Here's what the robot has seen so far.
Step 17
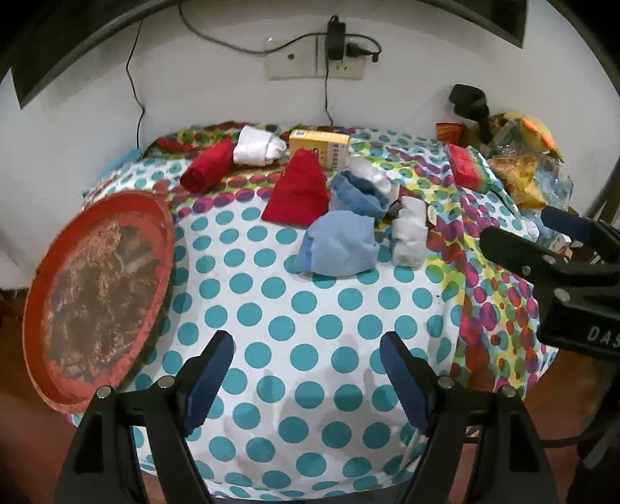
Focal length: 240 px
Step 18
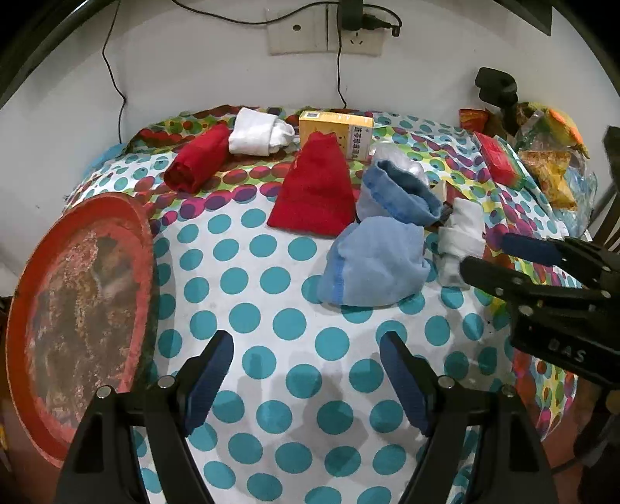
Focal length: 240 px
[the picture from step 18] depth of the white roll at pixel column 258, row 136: 24.5 centimeters.
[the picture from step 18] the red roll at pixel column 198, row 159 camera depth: 21.8 centimeters.
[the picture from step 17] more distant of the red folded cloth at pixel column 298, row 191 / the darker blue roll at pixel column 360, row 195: The red folded cloth.
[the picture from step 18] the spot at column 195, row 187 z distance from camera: 23.9 centimeters.
